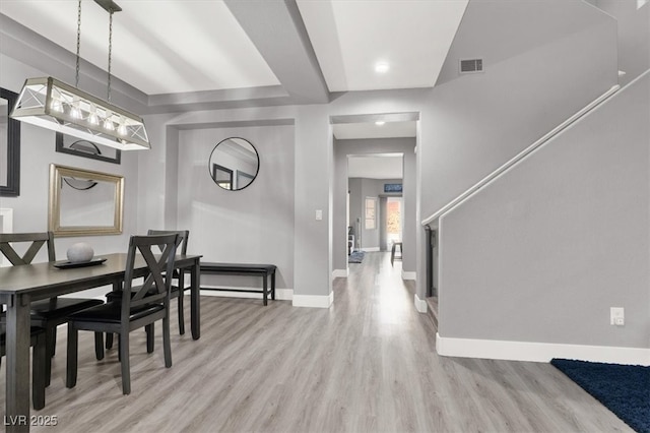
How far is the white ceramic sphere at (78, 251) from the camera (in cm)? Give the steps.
Opposite edges: (66, 253), (94, 253)
Physical size ≈ 21.1 cm
Size in the image = 94 - 66 = 28 px
Focal length ≈ 320 px
Depth = focal length · physical size / size in the image = 320 · 21.1 / 28 = 241.1 cm
